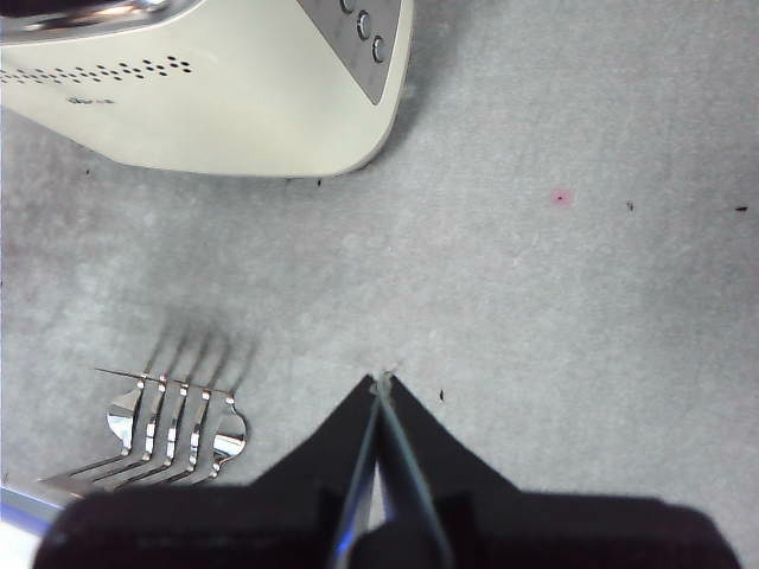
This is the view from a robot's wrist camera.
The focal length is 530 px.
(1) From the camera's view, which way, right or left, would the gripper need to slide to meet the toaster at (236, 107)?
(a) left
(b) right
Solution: a
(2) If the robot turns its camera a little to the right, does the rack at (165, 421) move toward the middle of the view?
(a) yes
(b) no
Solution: b
